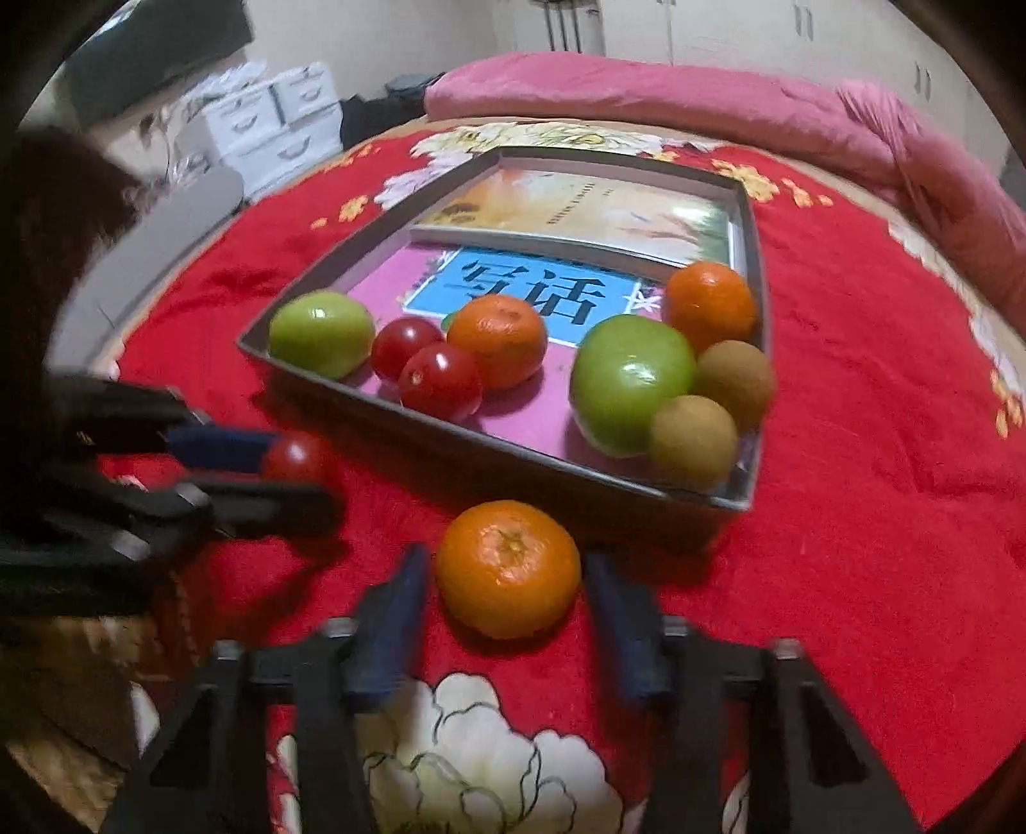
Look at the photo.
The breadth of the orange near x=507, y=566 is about 4.0 cm.
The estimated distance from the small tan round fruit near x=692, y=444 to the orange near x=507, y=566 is 5.5 cm.
